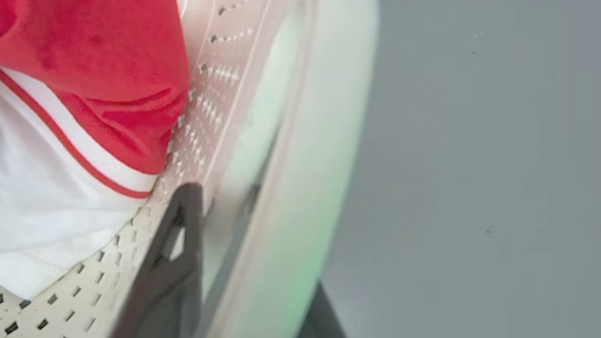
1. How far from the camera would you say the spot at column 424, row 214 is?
The depth is 0.446 metres.
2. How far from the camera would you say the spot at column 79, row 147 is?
The depth is 0.189 metres.
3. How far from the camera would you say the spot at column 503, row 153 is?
The depth is 0.453 metres.
